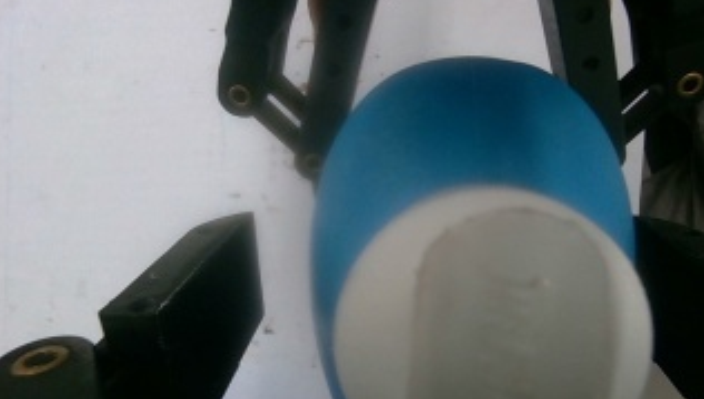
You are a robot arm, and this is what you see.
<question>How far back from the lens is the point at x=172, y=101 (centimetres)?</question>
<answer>38.3 cm</answer>
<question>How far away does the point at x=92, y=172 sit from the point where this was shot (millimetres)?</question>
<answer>394 mm</answer>
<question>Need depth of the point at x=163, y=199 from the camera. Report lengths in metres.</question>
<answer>0.382 m</answer>
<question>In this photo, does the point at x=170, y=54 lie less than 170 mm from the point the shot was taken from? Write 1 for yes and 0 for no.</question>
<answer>0</answer>
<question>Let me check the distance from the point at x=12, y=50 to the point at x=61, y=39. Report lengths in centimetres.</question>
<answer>4.3 cm</answer>
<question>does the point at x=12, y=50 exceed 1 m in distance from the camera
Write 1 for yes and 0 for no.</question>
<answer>0</answer>
